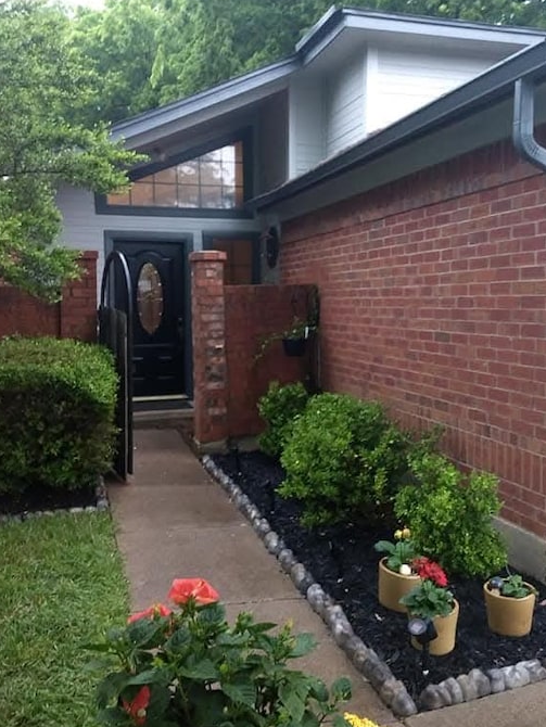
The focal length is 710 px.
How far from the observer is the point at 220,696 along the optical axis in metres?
1.84

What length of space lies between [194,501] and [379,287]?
242 cm

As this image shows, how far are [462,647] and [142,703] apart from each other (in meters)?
2.04

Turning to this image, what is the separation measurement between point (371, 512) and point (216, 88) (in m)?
5.59

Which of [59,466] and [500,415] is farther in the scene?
[59,466]

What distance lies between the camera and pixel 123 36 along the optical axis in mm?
17093

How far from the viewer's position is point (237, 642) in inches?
74.3

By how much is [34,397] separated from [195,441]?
237 centimetres

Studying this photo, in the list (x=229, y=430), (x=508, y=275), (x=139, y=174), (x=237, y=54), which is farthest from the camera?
(x=237, y=54)

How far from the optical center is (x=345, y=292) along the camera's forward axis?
6.99 m

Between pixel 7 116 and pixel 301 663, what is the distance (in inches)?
188

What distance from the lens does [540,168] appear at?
3739mm

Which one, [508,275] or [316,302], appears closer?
[508,275]

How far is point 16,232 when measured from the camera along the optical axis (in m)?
5.39

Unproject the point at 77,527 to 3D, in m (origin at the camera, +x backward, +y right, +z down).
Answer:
(-5.18, -1.40, 1.18)

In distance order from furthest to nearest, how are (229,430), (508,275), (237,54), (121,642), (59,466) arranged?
(237,54), (229,430), (59,466), (508,275), (121,642)

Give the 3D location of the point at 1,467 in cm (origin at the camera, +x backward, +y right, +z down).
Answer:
(-560, -211, 81)

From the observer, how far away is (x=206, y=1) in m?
14.7

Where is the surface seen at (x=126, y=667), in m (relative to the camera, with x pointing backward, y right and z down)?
(-1.89, -0.38, 0.80)

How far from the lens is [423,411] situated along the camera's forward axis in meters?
5.41

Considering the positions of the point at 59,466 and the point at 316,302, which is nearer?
the point at 59,466

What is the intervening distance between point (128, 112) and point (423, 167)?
46.1ft

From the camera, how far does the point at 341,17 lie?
7.54 meters
